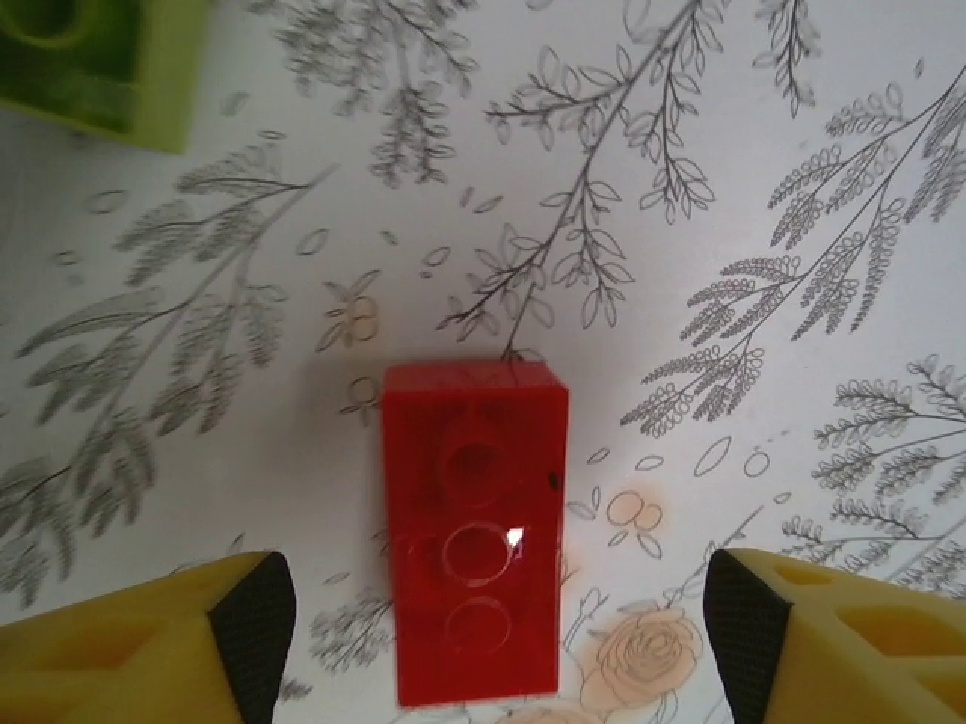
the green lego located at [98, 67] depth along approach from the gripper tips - 2.2 centimetres.
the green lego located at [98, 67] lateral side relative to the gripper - Left.
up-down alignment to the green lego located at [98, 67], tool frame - 7.4 centimetres up.
